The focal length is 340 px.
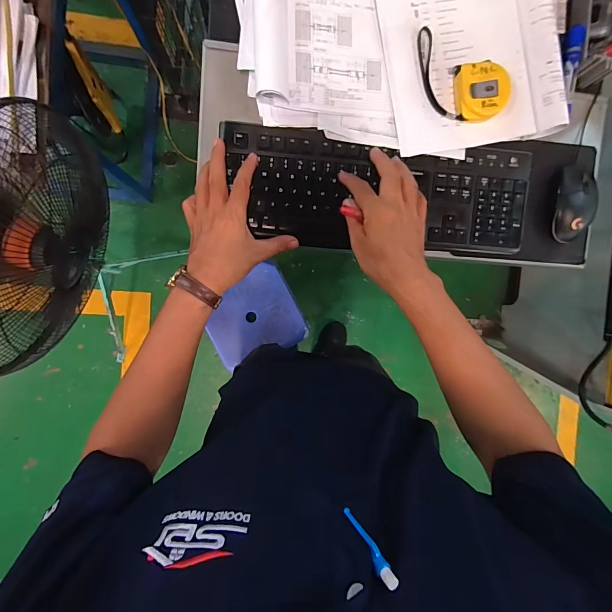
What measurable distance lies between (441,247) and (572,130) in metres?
0.293

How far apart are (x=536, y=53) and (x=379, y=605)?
655mm

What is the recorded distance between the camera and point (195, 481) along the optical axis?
0.925 feet

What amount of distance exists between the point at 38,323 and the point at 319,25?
24.07 inches

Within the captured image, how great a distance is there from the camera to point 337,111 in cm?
46.8

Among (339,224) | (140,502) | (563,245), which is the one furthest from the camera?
(563,245)

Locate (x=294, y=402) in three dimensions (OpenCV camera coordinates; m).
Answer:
(-0.013, 0.109, 0.385)

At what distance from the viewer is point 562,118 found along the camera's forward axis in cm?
47.8

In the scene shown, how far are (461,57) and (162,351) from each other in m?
0.564

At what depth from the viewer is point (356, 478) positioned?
0.272 metres

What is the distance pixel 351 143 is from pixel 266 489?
1.408 ft

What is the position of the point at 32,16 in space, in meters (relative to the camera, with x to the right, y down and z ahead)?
(-0.544, -0.576, 0.684)

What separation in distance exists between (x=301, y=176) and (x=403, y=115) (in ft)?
0.544

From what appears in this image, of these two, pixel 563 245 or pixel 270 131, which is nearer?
pixel 270 131

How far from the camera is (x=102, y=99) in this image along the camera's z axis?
4.138 feet

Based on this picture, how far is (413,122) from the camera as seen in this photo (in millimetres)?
477

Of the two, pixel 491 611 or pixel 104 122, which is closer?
pixel 491 611

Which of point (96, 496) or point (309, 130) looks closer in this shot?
point (96, 496)

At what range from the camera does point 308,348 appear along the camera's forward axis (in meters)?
1.562

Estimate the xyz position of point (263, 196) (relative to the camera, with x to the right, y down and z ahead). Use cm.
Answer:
(-5.7, -14.9, 46.6)

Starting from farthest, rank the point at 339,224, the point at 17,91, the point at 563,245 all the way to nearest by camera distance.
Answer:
the point at 17,91 > the point at 563,245 > the point at 339,224

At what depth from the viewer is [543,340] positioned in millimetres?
1437

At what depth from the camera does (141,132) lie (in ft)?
4.808
